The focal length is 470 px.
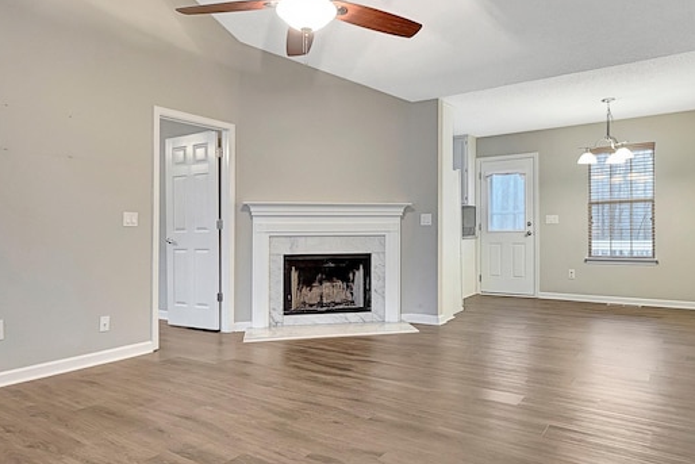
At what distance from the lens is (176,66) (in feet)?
13.9

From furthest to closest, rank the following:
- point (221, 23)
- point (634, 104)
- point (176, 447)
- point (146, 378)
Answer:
point (634, 104) > point (221, 23) > point (146, 378) > point (176, 447)

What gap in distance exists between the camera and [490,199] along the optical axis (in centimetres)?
753

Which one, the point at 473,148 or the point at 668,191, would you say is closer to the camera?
the point at 668,191

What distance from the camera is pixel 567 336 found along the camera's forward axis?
14.4 feet

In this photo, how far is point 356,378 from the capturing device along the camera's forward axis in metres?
3.22

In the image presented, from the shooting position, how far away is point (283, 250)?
197 inches

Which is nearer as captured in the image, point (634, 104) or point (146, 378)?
point (146, 378)

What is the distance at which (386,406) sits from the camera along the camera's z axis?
8.72ft

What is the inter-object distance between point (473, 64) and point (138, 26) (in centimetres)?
289

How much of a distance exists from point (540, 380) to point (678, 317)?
3.39 meters

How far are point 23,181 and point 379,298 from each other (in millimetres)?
3364

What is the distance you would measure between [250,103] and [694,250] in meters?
5.77

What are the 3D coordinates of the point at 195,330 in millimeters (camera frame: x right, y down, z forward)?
(-1553, 1019, 4889)

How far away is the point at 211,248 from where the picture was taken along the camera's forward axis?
4846 mm

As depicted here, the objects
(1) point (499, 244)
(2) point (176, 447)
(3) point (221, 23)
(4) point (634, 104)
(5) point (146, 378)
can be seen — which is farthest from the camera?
(1) point (499, 244)

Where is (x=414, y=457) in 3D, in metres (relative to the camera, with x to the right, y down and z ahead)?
(0.30, 1.00, 2.02)

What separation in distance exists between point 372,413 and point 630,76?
4.19 metres

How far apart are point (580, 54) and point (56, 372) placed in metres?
4.82

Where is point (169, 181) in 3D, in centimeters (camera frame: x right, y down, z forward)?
(-195, -55, 532)

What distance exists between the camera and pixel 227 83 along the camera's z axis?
4.69 metres

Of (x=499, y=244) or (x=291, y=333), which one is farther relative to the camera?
(x=499, y=244)

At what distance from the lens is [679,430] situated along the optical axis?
2230 millimetres
